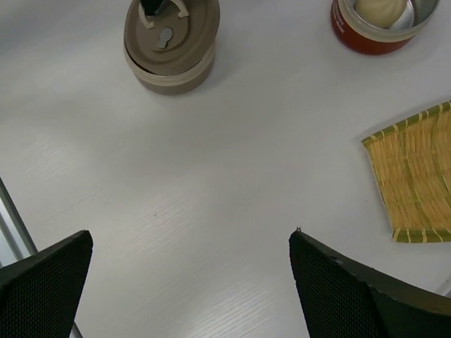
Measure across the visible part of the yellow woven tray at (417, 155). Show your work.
Physical size: about 14.8 cm
Edges: (413, 116), (413, 242)
Size in the image = 242 - 116 = 126 px
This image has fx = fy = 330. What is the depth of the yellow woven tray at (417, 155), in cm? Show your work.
Distance from the camera = focal length * physical size / size in the image = 330 * 14.8 / 126 = 38.8 cm
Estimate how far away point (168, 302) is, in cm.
40.7
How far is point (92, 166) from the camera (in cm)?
43.5
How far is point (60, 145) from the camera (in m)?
0.442
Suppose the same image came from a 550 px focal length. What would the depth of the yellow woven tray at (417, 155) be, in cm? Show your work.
Distance from the camera = focal length * physical size / size in the image = 550 * 14.8 / 126 = 64.6 cm
